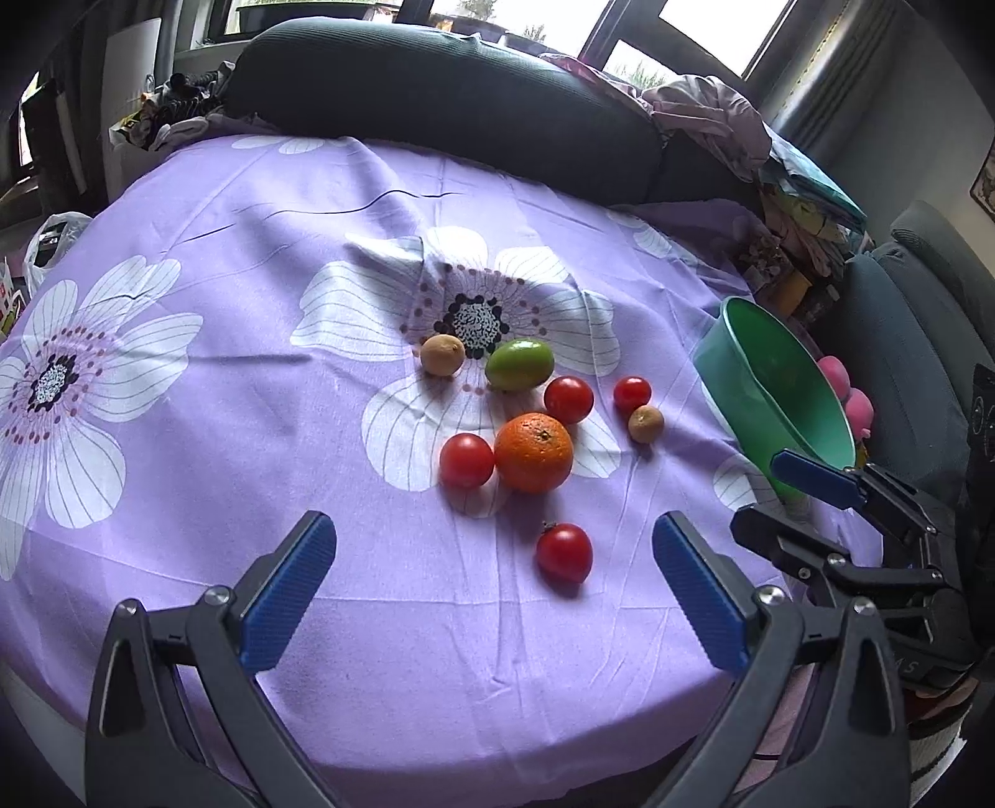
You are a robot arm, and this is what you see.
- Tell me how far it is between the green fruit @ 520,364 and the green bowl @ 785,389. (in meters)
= 0.351
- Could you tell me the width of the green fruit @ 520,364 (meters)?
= 0.044
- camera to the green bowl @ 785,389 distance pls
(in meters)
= 0.358
